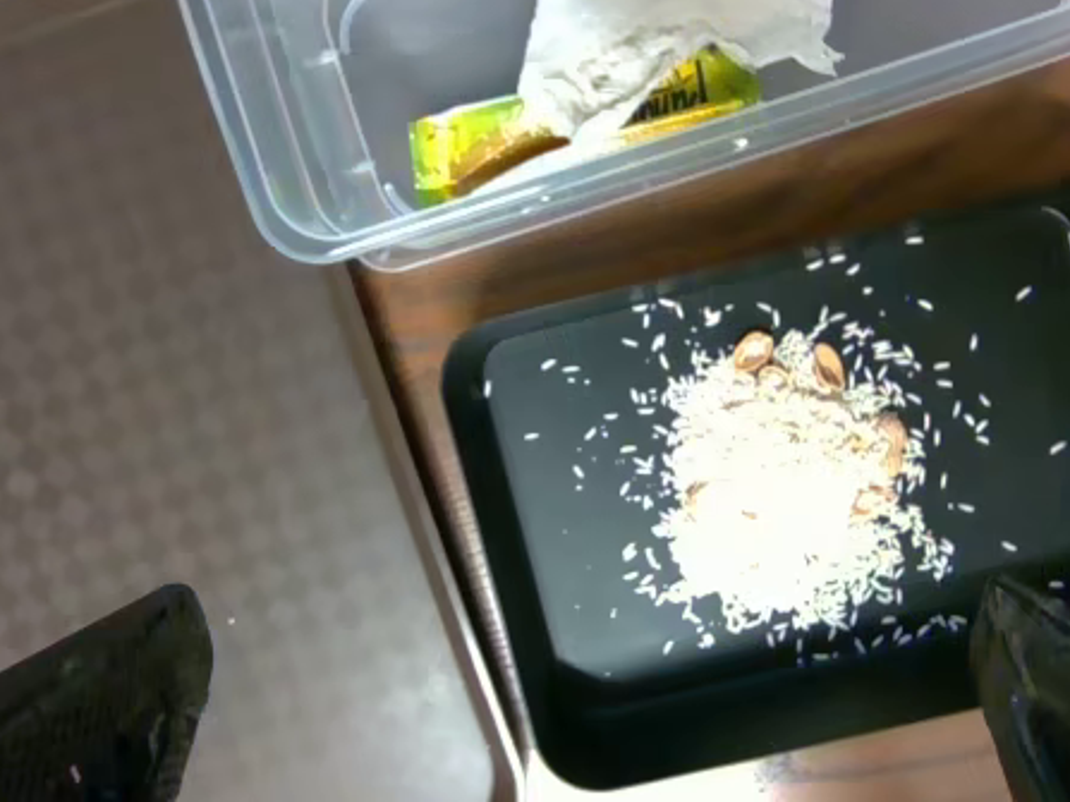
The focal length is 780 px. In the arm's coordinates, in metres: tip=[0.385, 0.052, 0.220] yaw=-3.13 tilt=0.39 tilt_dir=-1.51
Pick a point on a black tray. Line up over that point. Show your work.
Black tray: pixel (1061, 321)
Spot straight below the gripper: (587, 429)
Offset right in the image ~ 0.196 m
Offset up in the image ~ 0.046 m
Image right, in the arm's axes = (cos(yaw), sin(yaw)) = (cos(-3.13), sin(-3.13)) = (-1.000, -0.012)
Image up, in the arm's axes = (-sin(yaw), cos(yaw)) = (0.012, -1.000)
Move = offset right * image right + offset up * image up = 0.196 * (-1.000, -0.012) + 0.046 * (0.012, -1.000) = (-0.195, -0.048) m
Target = tip + move = (0.385, 0.052) + (-0.195, -0.048) = (0.190, 0.004) m
Distance to move = sqrt((-0.195)**2 + (-0.048)**2) = 0.201 m
Lined up to begin with (within 0.02 m)? 0.201 >= 0.02, so no
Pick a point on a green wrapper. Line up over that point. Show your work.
Green wrapper: pixel (697, 92)
Spot straight below the gripper: (587, 429)
Offset right in the image ~ 0.042 m
Offset up in the image ~ 0.132 m
Image right, in the arm's axes = (cos(yaw), sin(yaw)) = (cos(-3.13), sin(-3.13)) = (-1.000, -0.012)
Image up, in the arm's axes = (-sin(yaw), cos(yaw)) = (0.012, -1.000)
Move = offset right * image right + offset up * image up = 0.042 * (-1.000, -0.012) + 0.132 * (0.012, -1.000) = (-0.040, -0.133) m
Target = tip + move = (0.385, 0.052) + (-0.040, -0.133) = (0.345, -0.081) m
Distance to move = sqrt((-0.040)**2 + (-0.133)**2) = 0.139 m
Lined up to begin with (within 0.02 m)? 0.139 >= 0.02, so no
